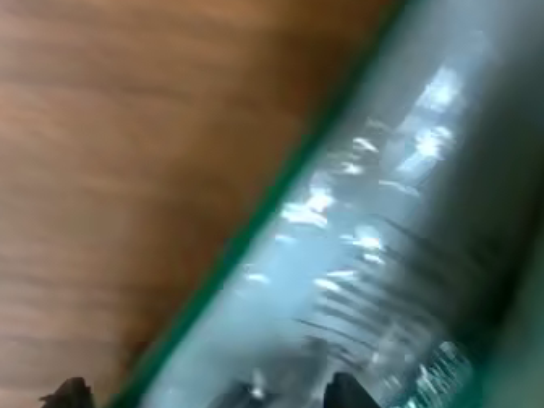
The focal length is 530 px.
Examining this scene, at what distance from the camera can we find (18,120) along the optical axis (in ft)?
0.305

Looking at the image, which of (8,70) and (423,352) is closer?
(8,70)

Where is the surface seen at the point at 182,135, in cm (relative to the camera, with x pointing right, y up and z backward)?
(-1.7, 1.3, -9.9)

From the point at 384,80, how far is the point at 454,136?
1.8 centimetres

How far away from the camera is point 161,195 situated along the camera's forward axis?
10.2 centimetres

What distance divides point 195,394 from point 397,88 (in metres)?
0.074

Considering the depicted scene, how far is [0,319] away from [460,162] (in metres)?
0.098

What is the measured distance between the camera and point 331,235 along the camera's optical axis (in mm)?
104

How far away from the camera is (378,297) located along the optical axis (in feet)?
0.357

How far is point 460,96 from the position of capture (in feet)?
0.330

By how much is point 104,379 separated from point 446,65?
9.5cm

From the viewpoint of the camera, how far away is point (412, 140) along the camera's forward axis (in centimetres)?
10.1

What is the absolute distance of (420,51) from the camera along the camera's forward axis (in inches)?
3.79

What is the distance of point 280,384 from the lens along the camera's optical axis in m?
0.111

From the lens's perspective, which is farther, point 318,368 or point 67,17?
point 318,368

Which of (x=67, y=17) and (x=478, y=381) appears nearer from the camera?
(x=67, y=17)

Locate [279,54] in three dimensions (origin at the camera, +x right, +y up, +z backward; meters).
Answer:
(0.001, 0.027, -0.097)

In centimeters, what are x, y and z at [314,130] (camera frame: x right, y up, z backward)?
(0.8, 1.4, -10.2)

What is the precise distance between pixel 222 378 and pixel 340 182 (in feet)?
0.156

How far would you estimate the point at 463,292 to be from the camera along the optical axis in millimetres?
111
